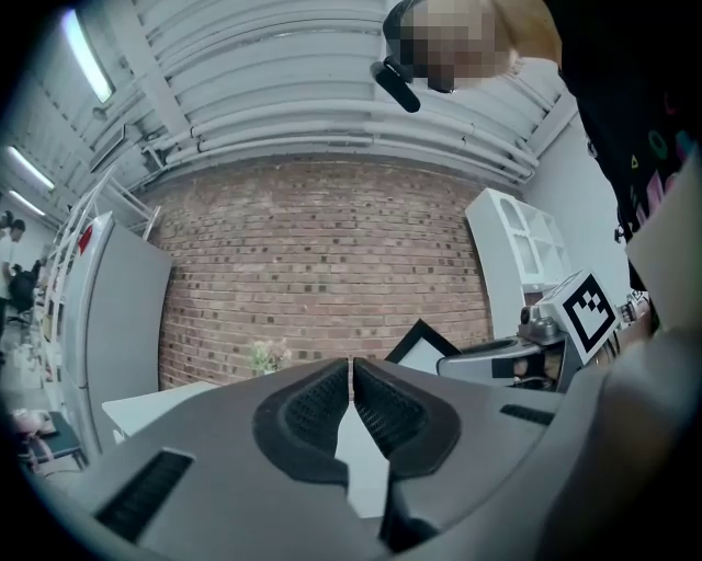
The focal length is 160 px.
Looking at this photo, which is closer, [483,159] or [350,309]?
[350,309]

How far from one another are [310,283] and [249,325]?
0.44m

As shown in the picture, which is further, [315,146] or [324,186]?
[315,146]

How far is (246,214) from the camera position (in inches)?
42.70

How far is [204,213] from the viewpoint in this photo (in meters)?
1.08

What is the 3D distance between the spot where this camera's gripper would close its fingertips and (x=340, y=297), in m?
0.83

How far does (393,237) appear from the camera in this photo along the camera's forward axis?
1.09 m

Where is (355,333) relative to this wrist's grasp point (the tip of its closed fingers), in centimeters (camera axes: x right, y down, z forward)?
(2.1, 26.1, 77.2)

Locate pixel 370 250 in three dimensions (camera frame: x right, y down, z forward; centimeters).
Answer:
(12.5, -16.9, 104.8)

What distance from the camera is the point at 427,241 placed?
43.73 inches

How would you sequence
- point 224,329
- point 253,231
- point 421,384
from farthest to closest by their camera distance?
point 253,231 → point 224,329 → point 421,384

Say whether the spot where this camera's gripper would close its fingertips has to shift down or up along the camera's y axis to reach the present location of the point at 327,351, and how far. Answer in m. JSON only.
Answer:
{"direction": "down", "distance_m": 0.349}

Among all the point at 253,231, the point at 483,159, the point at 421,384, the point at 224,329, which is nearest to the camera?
the point at 421,384

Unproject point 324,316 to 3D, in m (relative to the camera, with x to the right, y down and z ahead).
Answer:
(-0.148, 0.220, 0.899)

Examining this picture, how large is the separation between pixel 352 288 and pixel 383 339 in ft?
1.10

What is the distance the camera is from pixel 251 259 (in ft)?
3.21

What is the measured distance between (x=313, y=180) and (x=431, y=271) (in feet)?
3.76

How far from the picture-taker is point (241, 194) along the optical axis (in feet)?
3.76

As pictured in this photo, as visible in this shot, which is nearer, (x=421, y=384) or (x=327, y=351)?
(x=421, y=384)

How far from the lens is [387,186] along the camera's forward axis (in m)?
1.25

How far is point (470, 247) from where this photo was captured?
113.8cm

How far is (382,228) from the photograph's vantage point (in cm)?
111.1

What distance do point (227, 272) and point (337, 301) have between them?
0.75 metres

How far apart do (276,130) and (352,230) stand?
1108mm

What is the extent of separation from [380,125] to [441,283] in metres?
1.37

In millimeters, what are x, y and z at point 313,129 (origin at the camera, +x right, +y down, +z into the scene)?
(-313, -1230, 1100)

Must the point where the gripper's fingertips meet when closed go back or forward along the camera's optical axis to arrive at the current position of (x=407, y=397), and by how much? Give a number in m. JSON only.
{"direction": "back", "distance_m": 0.053}
